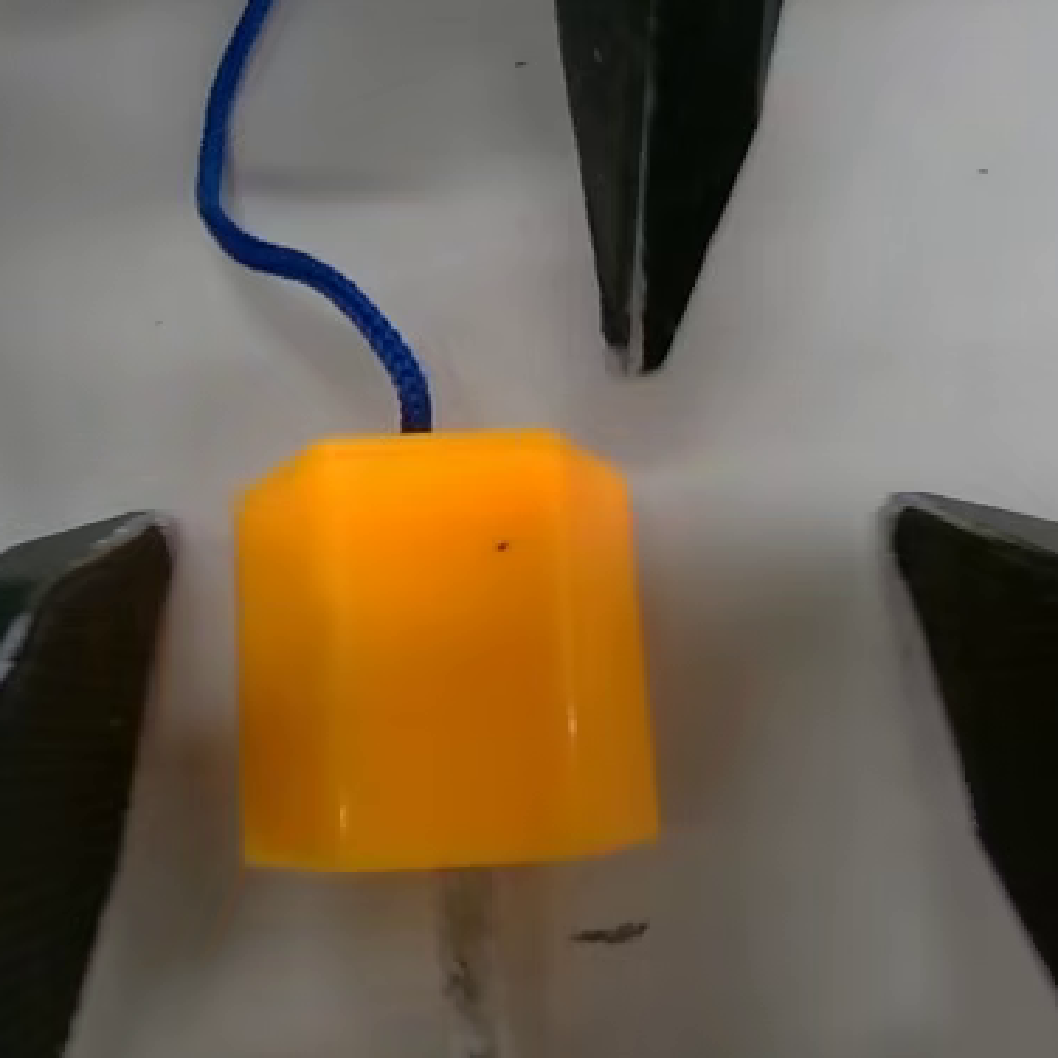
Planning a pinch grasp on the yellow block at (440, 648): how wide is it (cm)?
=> Maybe 3.2cm.
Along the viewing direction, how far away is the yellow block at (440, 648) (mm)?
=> Its depth is about 77mm.
